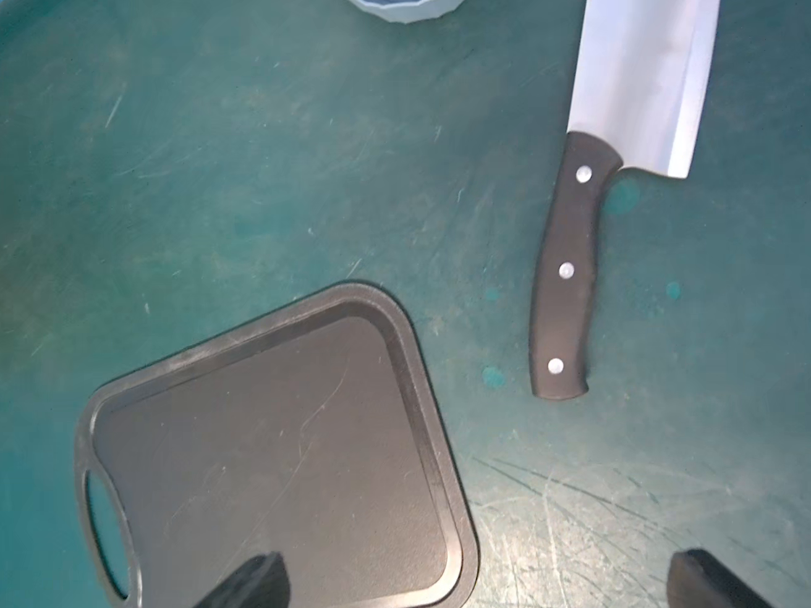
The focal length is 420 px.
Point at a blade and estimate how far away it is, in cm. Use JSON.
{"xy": [648, 39], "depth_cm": 21.4}
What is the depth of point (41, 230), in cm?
32.9
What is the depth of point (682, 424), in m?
0.22
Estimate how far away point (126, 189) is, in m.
0.31
